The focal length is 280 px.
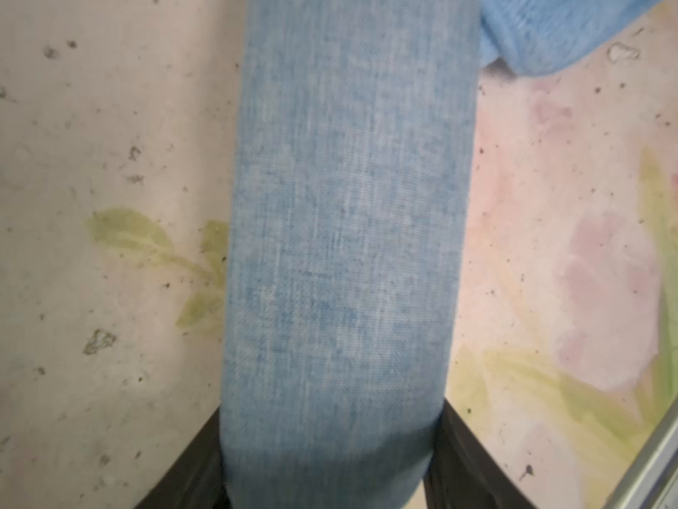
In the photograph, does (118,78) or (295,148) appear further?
(118,78)

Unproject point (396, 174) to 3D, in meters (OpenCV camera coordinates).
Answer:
(0.013, -0.017, 0.064)

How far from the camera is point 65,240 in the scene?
84 mm

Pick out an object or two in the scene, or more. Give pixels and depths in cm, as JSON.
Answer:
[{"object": "case", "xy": [348, 243], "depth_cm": 6.2}]

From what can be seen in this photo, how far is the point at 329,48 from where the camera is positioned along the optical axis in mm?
62

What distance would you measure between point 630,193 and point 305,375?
0.17 metres

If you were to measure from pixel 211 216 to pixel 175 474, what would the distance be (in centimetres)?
6.6

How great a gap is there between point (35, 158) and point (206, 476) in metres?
0.10

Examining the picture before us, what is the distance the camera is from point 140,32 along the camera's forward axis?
3.40 inches

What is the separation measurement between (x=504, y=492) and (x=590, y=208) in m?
0.12

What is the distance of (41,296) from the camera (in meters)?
0.08

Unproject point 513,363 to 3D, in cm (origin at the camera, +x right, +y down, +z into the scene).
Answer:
(7.3, 4.3, 12.3)

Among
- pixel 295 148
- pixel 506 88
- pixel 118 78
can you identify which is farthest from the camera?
pixel 506 88

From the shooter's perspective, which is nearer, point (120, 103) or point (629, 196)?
point (120, 103)

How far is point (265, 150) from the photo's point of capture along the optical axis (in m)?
0.06

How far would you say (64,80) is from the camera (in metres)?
0.08

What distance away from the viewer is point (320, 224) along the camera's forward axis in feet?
0.20

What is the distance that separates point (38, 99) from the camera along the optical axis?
81 millimetres
